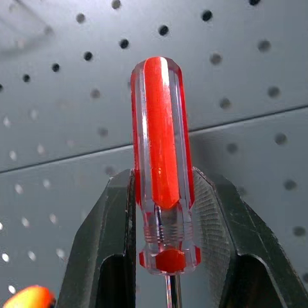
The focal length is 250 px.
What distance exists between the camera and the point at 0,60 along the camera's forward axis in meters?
0.21

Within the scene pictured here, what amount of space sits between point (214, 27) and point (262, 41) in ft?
0.10

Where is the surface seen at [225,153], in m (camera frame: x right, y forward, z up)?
(0.047, 0.168, 0.000)

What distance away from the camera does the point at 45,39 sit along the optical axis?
0.661 feet

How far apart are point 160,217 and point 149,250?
1.3 centimetres

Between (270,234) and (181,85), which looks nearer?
(270,234)

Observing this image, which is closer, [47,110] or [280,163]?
[280,163]

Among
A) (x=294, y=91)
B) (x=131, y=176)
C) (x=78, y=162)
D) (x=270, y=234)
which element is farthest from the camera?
(x=78, y=162)

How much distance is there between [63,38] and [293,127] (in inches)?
7.03

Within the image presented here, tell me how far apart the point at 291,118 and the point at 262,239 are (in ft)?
0.38

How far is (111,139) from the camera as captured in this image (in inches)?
7.45

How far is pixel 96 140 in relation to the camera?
19.2 centimetres

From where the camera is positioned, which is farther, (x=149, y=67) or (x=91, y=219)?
(x=149, y=67)

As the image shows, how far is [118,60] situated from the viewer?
18.7 cm

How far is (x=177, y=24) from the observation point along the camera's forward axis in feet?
0.58

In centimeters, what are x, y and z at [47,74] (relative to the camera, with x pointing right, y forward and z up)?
(-8.7, 20.2, 6.5)

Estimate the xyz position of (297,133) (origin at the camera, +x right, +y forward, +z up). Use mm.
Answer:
(87, 157, 12)

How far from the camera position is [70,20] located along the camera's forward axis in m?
0.19

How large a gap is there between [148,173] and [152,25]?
0.13m

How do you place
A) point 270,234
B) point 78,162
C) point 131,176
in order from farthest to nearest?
point 78,162 → point 131,176 → point 270,234

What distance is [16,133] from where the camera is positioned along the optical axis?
20.8cm

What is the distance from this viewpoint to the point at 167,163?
100mm

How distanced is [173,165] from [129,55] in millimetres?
117
